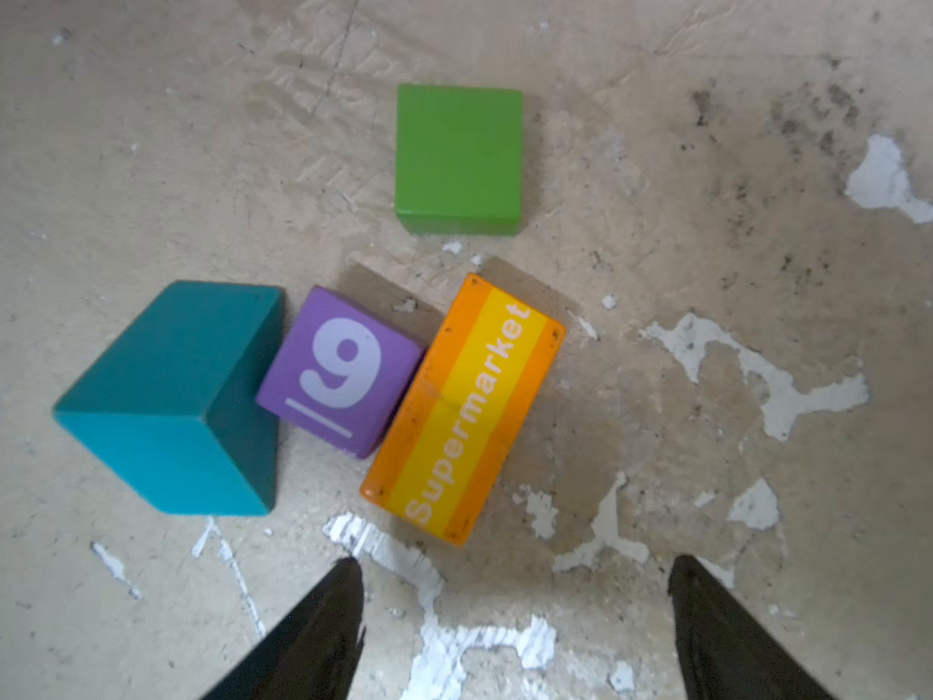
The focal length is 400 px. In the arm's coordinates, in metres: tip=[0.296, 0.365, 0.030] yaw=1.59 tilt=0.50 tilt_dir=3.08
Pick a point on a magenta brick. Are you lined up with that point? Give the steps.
Magenta brick: pixel (344, 366)
Where the gripper would land: (507, 547)
Error right in the image ~ -0.039 m
Error up in the image ~ 0.048 m
Image right, in the arm's axes = (cos(yaw), sin(yaw)) = (cos(1.59), sin(1.59)) = (-0.019, 1.000)
Image up, in the arm's axes = (-sin(yaw), cos(yaw)) = (-1.000, -0.019)
Move = error right * image right + error up * image up = -0.039 * (-0.019, 1.000) + 0.048 * (-1.000, -0.019) = (-0.047, -0.040) m
New position = tip + move = (0.296, 0.365) + (-0.047, -0.040) = (0.249, 0.325) m
Distance to move = sqrt((-0.047)**2 + (-0.040)**2) = 0.062 m
Lined up (within 0.02 m)? 0.062 >= 0.02, so no
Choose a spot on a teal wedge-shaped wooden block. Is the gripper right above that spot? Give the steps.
Teal wedge-shaped wooden block: pixel (162, 411)
Where the gripper would land: (507, 547)
Error right in the image ~ -0.070 m
Error up in the image ~ 0.039 m
Image right, in the arm's axes = (cos(yaw), sin(yaw)) = (cos(1.59), sin(1.59)) = (-0.019, 1.000)
Image up, in the arm's axes = (-sin(yaw), cos(yaw)) = (-1.000, -0.019)
Move = error right * image right + error up * image up = -0.070 * (-0.019, 1.000) + 0.039 * (-1.000, -0.019) = (-0.038, -0.071) m
New position = tip + move = (0.296, 0.365) + (-0.038, -0.071) = (0.258, 0.294) m
Distance to move = sqrt((-0.038)**2 + (-0.071)**2) = 0.081 m
Lined up (within 0.02 m)? 0.081 >= 0.02, so no
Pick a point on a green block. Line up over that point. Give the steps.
Green block: pixel (458, 127)
Where the gripper would land: (507, 547)
Error right in the image ~ -0.012 m
Error up in the image ~ 0.101 m
Image right, in the arm's axes = (cos(yaw), sin(yaw)) = (cos(1.59), sin(1.59)) = (-0.019, 1.000)
Image up, in the arm's axes = (-sin(yaw), cos(yaw)) = (-1.000, -0.019)
Move = error right * image right + error up * image up = -0.012 * (-0.019, 1.000) + 0.101 * (-1.000, -0.019) = (-0.101, -0.014) m
New position = tip + move = (0.296, 0.365) + (-0.101, -0.014) = (0.195, 0.351) m
Distance to move = sqrt((-0.101)**2 + (-0.014)**2) = 0.102 m
Lined up already (within 0.02 m)? 0.102 >= 0.02, so no
